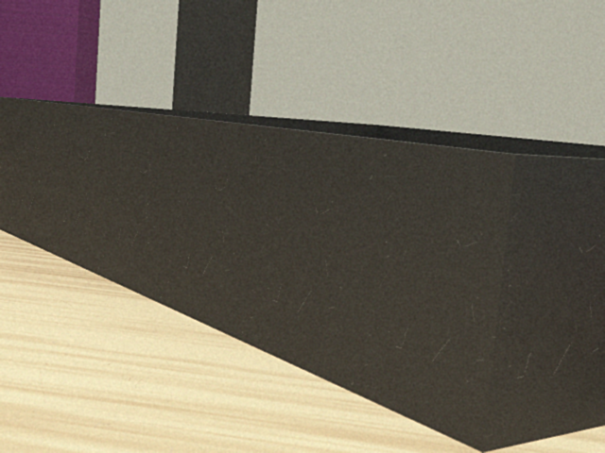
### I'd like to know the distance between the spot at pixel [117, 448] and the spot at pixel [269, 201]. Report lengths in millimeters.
about 115 millimetres

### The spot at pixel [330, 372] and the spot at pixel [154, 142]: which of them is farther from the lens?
the spot at pixel [154, 142]

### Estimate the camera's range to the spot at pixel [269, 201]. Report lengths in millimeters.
about 307 millimetres

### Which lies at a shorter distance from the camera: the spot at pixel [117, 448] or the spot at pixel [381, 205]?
the spot at pixel [117, 448]

